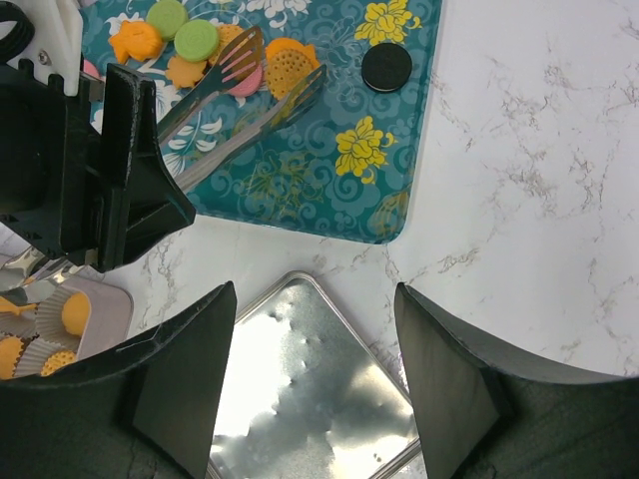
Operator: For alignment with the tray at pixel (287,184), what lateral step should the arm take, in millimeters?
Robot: left: 25
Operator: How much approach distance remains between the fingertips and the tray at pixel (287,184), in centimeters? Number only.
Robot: 19.9
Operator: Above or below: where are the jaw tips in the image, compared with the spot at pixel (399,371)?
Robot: Above
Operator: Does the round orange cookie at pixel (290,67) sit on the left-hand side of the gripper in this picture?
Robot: Yes
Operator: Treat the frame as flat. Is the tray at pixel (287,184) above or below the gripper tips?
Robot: Above
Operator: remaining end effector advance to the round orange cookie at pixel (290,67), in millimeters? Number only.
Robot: 273
